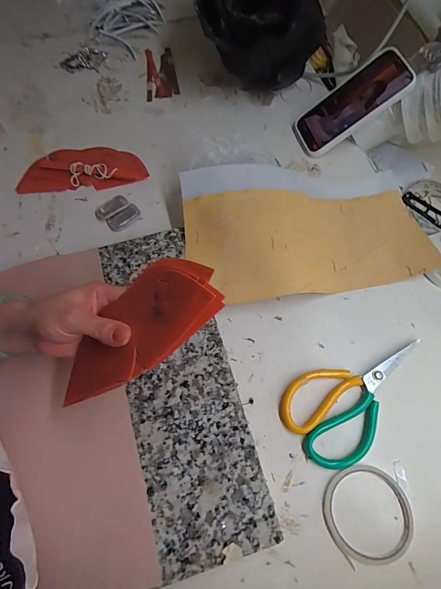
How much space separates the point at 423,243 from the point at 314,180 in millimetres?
187

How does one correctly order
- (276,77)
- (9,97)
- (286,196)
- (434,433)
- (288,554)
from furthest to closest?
1. (9,97)
2. (276,77)
3. (286,196)
4. (434,433)
5. (288,554)

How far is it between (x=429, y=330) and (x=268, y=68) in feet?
1.503

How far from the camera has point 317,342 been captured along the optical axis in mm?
421

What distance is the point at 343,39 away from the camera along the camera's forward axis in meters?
0.618

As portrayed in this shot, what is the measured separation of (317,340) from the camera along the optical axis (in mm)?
422

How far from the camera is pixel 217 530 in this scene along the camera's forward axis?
0.321 meters

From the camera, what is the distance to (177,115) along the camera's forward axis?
1.885ft

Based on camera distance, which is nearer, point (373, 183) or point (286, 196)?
point (286, 196)

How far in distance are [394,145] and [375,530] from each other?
572mm

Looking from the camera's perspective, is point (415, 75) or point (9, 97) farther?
point (9, 97)

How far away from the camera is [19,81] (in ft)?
1.923

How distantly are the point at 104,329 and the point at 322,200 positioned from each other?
372 mm

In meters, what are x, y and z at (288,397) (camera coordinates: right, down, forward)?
(0.081, 0.122, 0.388)

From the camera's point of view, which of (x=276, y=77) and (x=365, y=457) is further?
(x=276, y=77)

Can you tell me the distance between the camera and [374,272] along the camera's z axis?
0.461 meters

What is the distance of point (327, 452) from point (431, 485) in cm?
11.4

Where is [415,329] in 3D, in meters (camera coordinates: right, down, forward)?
(0.251, 0.045, 0.424)

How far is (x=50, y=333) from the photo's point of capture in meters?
0.295

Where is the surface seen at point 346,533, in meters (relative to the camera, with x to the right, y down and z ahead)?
(0.130, 0.247, 0.341)

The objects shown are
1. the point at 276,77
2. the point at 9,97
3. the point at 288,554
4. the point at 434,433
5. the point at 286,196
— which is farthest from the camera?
the point at 9,97

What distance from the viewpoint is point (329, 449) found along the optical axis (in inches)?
14.62

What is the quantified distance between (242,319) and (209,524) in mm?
224
